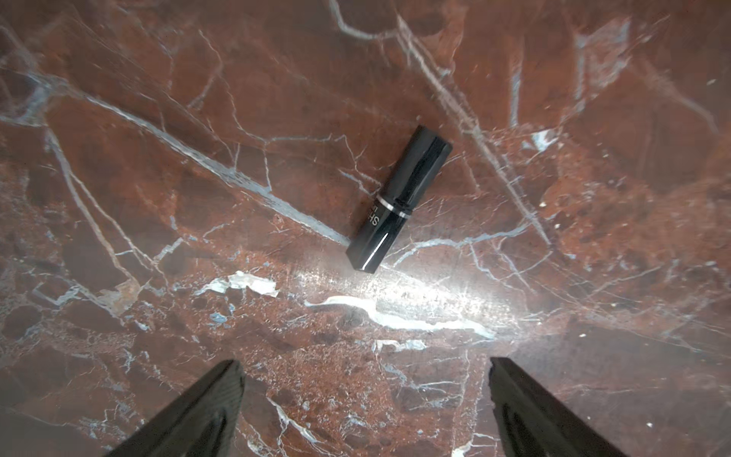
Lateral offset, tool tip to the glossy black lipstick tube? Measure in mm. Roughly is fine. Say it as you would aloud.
eighteen millimetres to the right
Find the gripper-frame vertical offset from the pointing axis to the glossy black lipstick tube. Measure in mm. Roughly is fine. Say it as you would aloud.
forty-two millimetres up
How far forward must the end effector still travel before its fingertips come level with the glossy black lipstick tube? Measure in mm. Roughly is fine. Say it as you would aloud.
fifty-six millimetres
